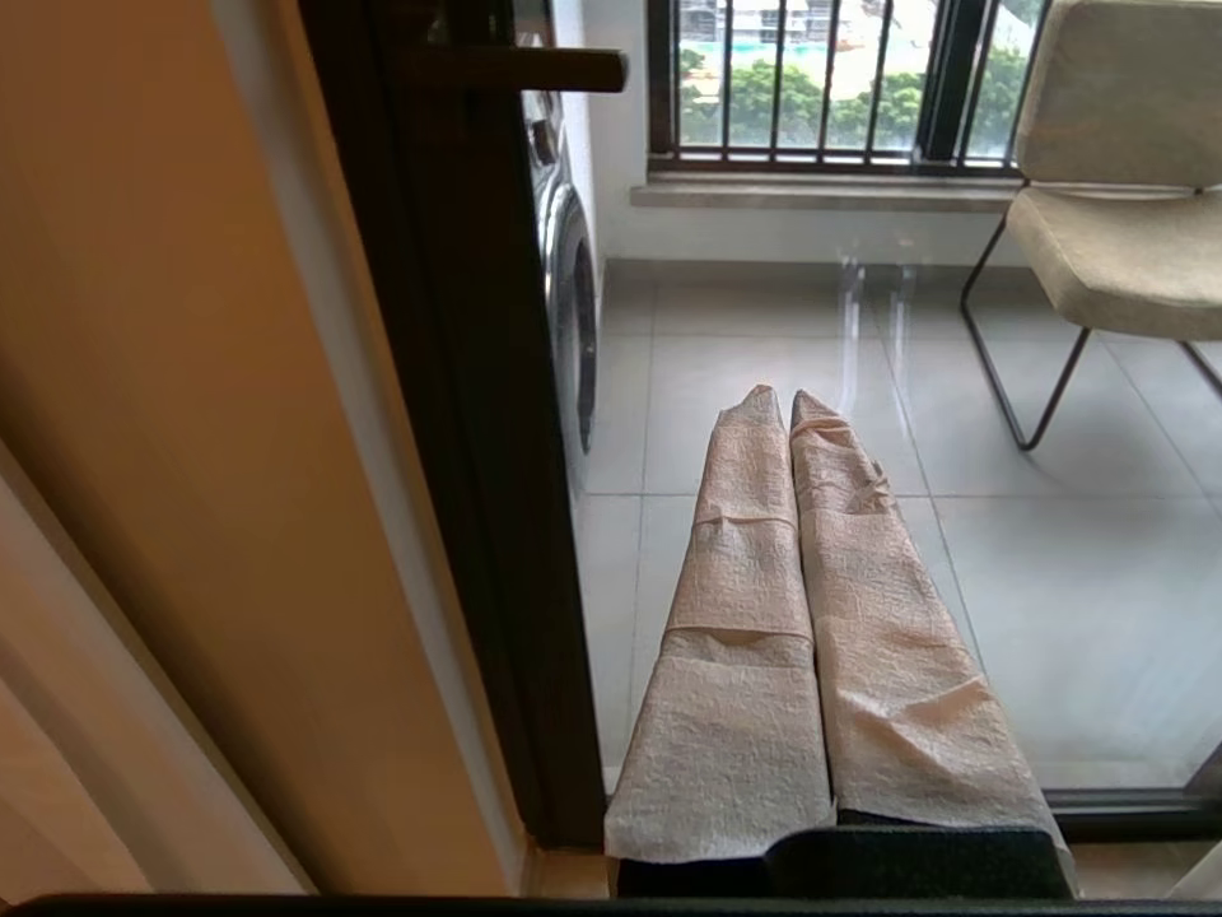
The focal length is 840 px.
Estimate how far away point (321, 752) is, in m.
0.729
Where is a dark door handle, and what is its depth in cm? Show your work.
Position in the image: (535, 66)
Opposite edges: (396, 65), (629, 71)
Size in pixels = √((629 − 396)² + (71 − 65)²) = 233 px
Actual size ≈ 11.5 cm
Depth = focal length × actual size / size in pixels = 840 × 11.5 / 233 = 41.5 cm
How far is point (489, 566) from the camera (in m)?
0.712
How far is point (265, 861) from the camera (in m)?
0.724
